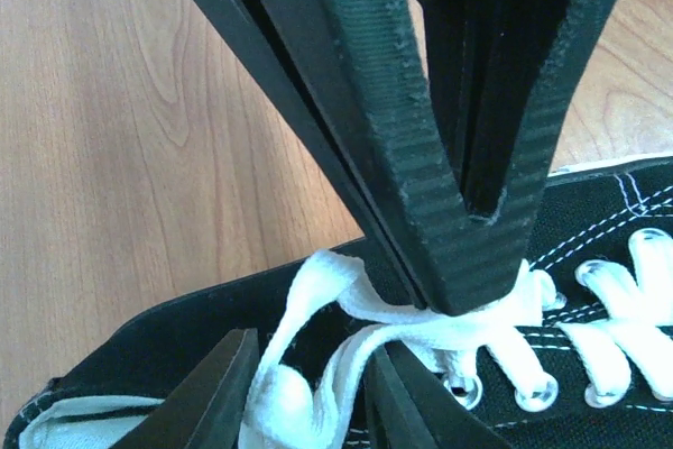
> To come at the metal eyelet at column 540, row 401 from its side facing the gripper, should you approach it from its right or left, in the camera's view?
left
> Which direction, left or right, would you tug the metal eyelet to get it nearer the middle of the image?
left
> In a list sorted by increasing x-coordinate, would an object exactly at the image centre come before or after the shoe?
before
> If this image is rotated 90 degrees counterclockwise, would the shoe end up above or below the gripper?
above
